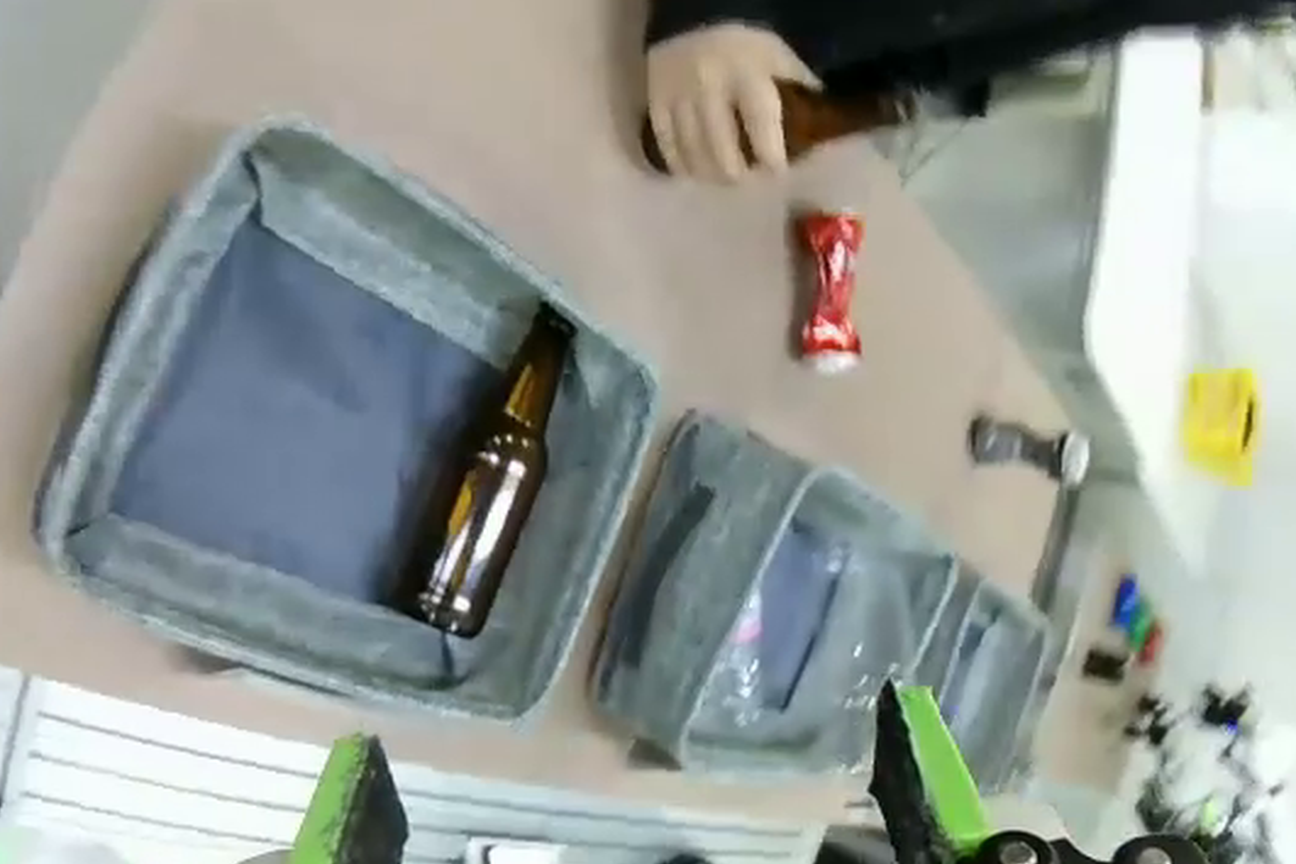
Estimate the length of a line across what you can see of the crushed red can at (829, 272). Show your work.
True span: about 12.6 cm
Opposite edges: (829, 213), (829, 372)
Apparent span = 372 - 213 = 159 px
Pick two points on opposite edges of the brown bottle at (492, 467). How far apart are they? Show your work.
True span: about 4.6 cm
Opposite edges: (462, 454), (538, 486)
Apparent span = sqrt((538 - 462)^2 + (486 - 454)^2) = 82 px
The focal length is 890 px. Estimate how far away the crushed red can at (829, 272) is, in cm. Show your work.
Depth = focal length * true span / apparent span = 890 * 12.6 / 159 = 70.5 cm
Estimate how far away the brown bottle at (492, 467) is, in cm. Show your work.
Depth = focal length * true span / apparent span = 890 * 4.6 / 82 = 49.9 cm
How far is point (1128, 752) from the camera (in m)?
2.47
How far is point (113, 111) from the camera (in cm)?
35.1
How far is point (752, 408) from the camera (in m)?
0.68
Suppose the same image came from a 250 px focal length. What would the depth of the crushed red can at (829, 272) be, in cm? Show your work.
Depth = focal length * true span / apparent span = 250 * 12.6 / 159 = 19.8 cm
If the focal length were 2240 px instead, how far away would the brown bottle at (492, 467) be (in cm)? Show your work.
Depth = focal length * true span / apparent span = 2240 * 4.6 / 82 = 125.7 cm
